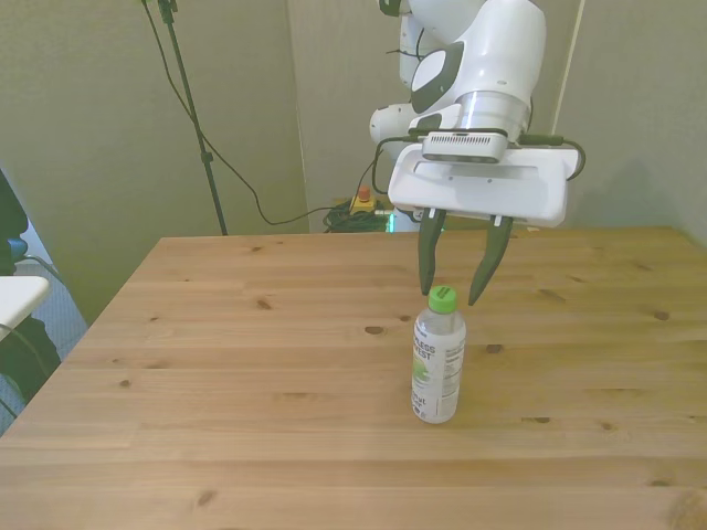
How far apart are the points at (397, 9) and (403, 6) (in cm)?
1.4
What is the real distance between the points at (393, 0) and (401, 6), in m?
0.020
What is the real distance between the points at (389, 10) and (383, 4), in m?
0.015
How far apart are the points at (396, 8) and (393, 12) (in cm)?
1.5
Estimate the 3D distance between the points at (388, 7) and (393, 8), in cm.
1.1
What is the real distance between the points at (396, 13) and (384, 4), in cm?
3.0
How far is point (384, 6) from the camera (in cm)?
82.5
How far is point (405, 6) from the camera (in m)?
0.817
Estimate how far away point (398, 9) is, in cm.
82.5
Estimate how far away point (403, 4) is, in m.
0.815
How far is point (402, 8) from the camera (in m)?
0.822
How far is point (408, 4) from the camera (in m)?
0.814
